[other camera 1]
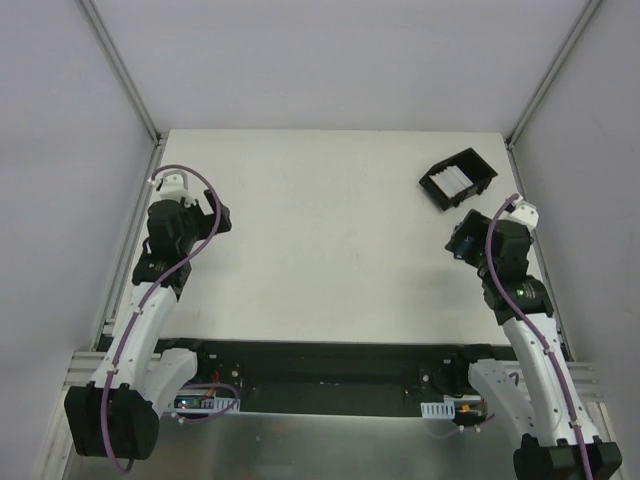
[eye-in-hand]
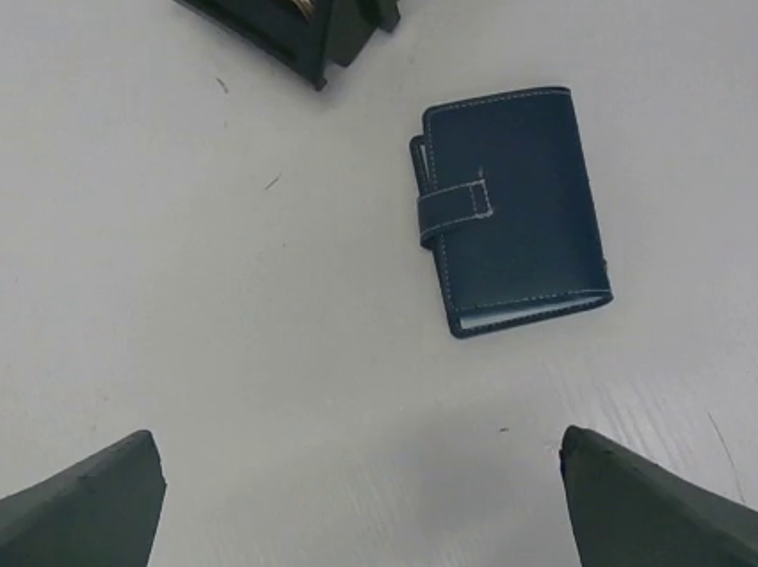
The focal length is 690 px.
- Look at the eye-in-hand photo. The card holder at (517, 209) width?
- ~7.9 centimeters
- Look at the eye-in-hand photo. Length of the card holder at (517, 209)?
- ~11.2 centimeters
